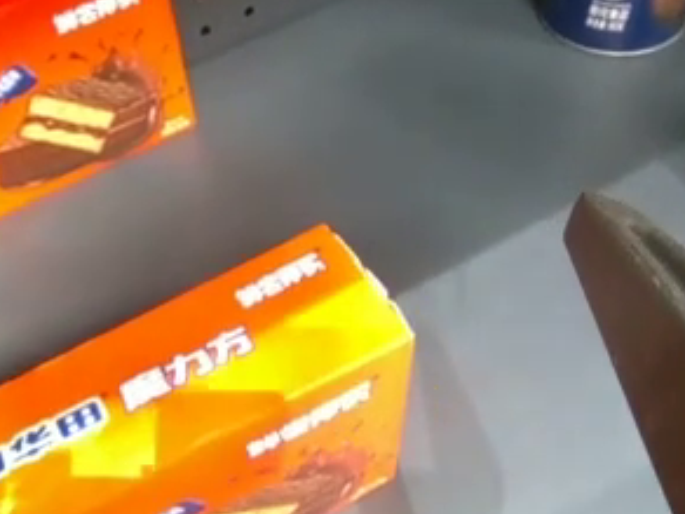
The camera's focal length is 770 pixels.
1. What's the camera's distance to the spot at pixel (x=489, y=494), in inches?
approx. 10.5 in
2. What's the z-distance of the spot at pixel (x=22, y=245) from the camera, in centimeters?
approx. 32.4 cm
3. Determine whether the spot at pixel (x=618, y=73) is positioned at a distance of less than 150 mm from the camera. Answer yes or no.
no
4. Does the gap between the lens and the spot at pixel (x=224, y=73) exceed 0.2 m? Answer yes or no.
yes
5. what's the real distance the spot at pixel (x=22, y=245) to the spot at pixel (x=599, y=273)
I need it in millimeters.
approx. 268 mm
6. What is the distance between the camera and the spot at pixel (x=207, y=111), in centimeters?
approx. 36.8 cm
